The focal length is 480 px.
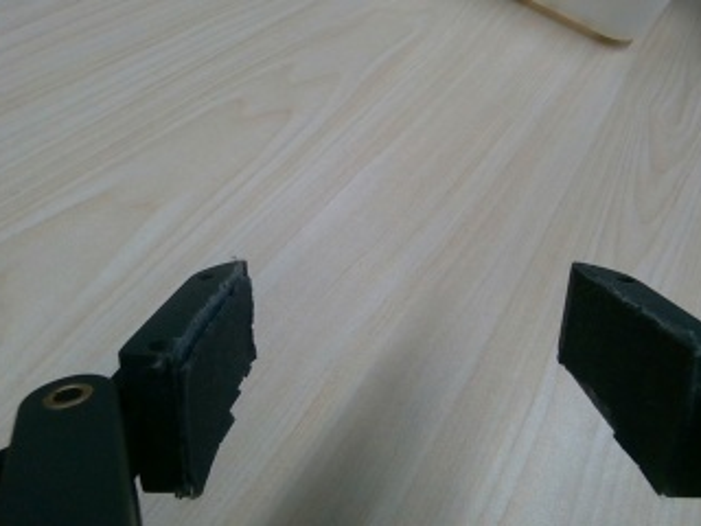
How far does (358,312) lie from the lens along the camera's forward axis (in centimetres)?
17.2

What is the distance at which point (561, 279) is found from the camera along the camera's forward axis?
19.4 centimetres

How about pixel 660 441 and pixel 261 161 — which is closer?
pixel 660 441

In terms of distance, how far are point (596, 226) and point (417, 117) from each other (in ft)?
0.33

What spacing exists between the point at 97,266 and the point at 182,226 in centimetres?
3.2

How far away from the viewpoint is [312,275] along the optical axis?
0.18 m

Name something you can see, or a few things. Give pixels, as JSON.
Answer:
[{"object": "white tray", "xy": [605, 16]}]

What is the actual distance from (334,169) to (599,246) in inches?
4.82

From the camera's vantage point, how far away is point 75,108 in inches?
8.26

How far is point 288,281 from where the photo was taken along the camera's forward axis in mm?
176

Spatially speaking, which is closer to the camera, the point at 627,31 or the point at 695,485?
the point at 695,485

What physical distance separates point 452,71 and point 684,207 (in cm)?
14.1

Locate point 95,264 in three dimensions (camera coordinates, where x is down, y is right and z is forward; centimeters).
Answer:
(0.0, -8.9, 16.9)

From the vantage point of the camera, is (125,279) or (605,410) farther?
(125,279)

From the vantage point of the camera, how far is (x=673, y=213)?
0.744 ft

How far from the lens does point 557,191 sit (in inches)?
8.80

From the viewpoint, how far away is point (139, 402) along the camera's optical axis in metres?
0.07

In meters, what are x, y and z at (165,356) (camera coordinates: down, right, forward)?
(0.013, -0.025, 0.066)
